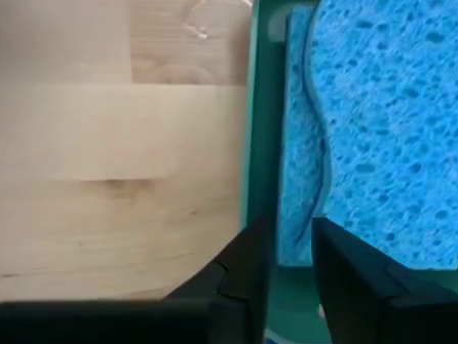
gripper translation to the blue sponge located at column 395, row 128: Right: 0.04m / up: 0.03m / forward: 0.02m.
